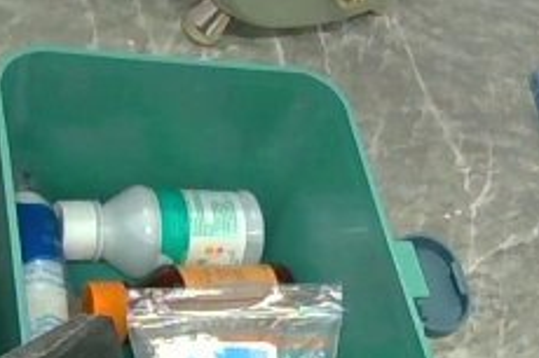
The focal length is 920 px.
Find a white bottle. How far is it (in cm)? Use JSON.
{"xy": [146, 228], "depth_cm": 43.9}
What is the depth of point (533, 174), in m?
0.66
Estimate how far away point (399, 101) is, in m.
0.64
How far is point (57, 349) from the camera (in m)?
0.12
